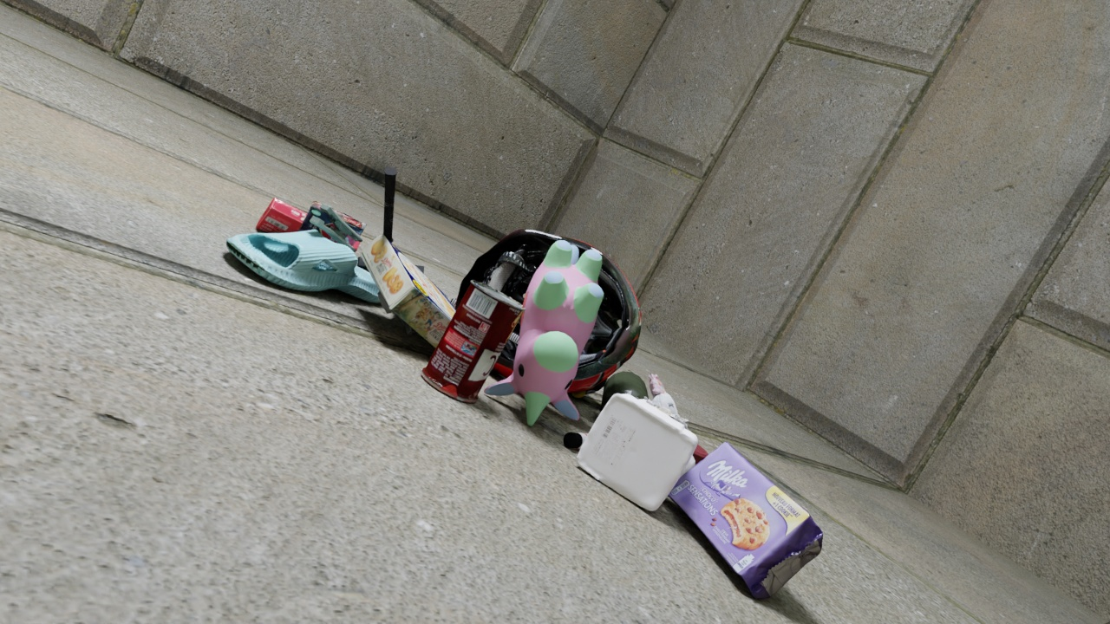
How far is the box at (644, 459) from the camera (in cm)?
90.8
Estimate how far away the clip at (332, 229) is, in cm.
102.9
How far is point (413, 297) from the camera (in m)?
0.99
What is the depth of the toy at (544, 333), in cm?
97.5
